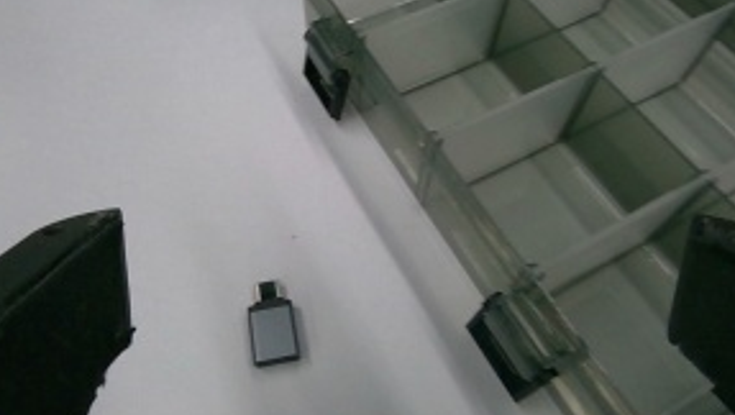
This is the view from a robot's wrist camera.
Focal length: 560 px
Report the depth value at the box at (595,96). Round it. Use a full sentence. The z-distance from the camera to the box at (595,96) is 19 cm.
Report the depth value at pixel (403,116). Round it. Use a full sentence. The z-distance from the camera to pixel (403,116) is 18 cm.
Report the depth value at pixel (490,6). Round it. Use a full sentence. The z-distance from the camera to pixel (490,6) is 21 cm.
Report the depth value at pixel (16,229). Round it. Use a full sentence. The z-distance from the camera to pixel (16,229) is 19 cm.
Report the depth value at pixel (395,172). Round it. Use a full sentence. The z-distance from the camera to pixel (395,172) is 21 cm.
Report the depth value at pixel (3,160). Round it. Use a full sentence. The z-distance from the camera to pixel (3,160) is 21 cm.
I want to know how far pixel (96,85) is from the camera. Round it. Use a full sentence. Measured from the camera, pixel (96,85) is 23 cm away.
